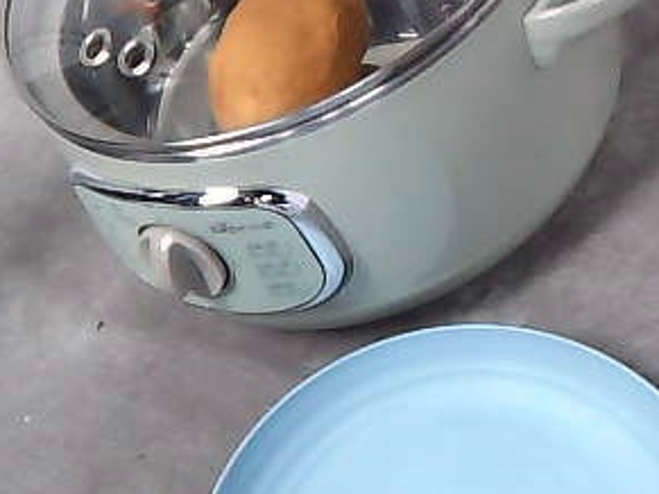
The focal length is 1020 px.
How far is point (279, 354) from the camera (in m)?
0.47
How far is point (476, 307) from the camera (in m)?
0.45
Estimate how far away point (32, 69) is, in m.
0.43
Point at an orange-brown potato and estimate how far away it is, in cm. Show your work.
Location: (297, 35)
Edge pixels: (210, 64), (366, 12)
Size in the image = √((366 - 210)² + (64 - 12)²) = 164 px
Actual size ≈ 7.3 cm
Depth = focal length · actual size / size in the image = 1020 · 7.3 / 164 = 45.4 cm
